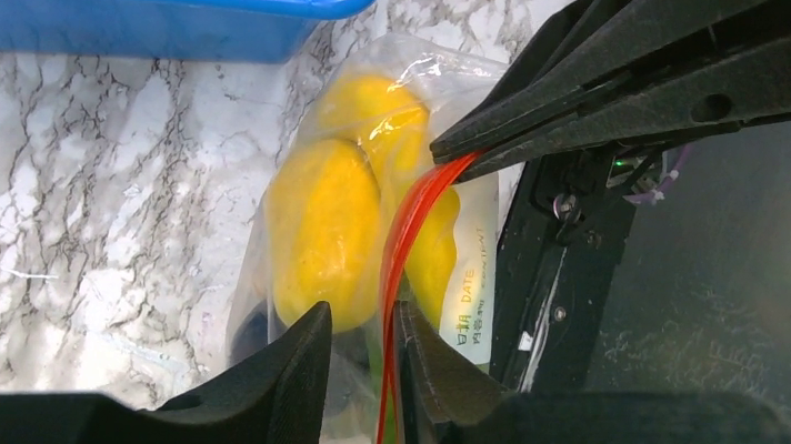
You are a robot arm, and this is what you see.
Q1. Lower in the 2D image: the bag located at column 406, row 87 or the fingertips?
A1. the fingertips

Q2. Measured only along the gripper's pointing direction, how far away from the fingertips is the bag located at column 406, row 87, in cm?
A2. 10.5 cm

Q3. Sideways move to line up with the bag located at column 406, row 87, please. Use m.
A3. 0.017 m right

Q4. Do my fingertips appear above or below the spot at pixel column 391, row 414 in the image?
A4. above

